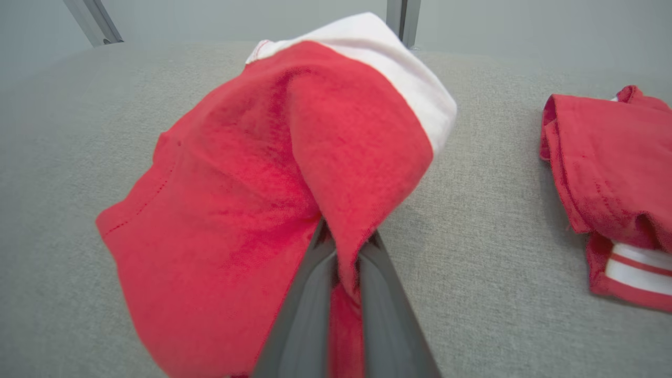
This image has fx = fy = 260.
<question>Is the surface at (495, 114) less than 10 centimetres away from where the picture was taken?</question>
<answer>No</answer>
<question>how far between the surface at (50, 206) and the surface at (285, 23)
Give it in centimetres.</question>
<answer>72.8</answer>
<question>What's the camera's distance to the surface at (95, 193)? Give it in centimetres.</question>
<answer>20.6</answer>
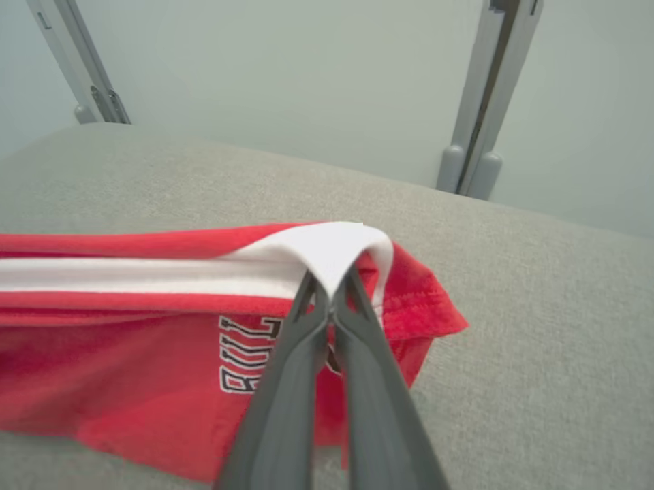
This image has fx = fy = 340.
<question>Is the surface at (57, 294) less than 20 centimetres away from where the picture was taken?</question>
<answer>Yes</answer>
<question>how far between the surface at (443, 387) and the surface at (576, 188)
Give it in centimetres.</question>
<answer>58.9</answer>
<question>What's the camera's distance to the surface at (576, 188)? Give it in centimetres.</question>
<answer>61.3</answer>
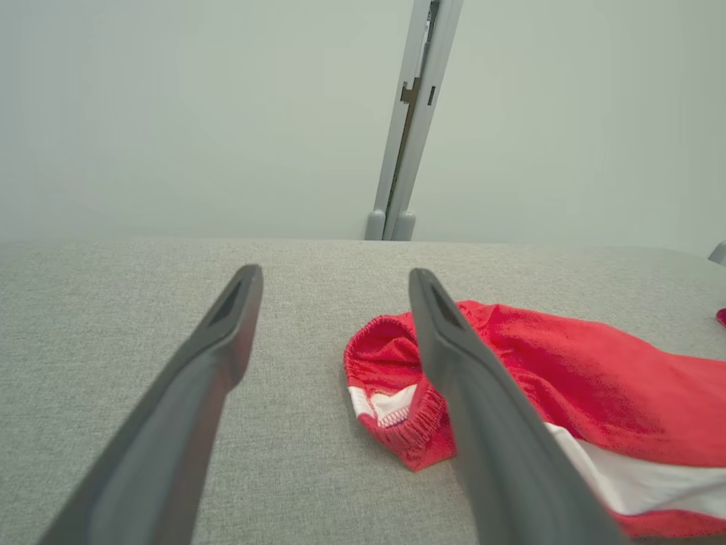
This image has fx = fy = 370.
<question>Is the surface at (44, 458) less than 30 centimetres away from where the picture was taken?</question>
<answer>Yes</answer>
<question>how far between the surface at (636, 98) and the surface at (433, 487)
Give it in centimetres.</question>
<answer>92.9</answer>
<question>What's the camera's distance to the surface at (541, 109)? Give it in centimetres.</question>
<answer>76.7</answer>
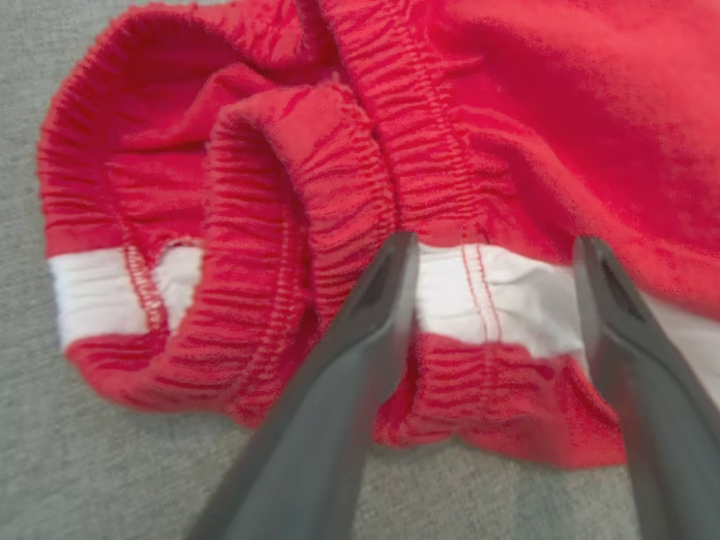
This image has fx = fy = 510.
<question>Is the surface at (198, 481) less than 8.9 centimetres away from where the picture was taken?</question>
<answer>No</answer>
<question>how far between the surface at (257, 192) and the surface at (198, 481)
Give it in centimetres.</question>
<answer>5.9</answer>
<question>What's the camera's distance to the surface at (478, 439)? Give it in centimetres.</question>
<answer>11.3</answer>
